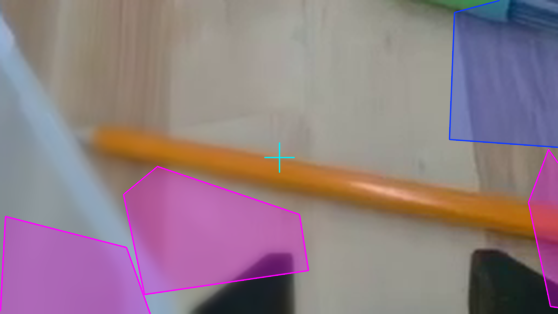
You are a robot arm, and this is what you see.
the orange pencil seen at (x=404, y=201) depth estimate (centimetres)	17.4
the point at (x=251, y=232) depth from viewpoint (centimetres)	19.0
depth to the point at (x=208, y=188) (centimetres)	20.0
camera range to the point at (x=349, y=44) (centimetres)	20.1
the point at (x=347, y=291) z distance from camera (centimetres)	17.6
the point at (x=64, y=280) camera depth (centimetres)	20.2
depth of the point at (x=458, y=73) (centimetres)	18.6
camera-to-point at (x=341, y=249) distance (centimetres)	18.0
